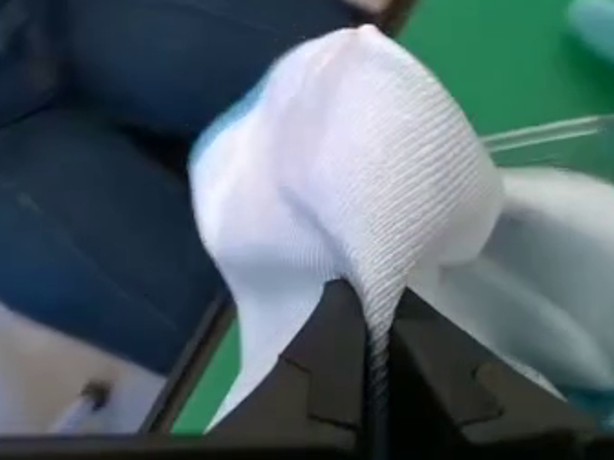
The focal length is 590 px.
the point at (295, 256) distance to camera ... 11.4 centimeters
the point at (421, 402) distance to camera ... 7.1 centimeters
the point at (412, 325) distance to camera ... 8.5 centimeters
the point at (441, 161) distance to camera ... 10.4 centimeters
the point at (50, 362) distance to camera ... 134.5 centimeters
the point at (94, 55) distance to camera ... 51.7 centimeters
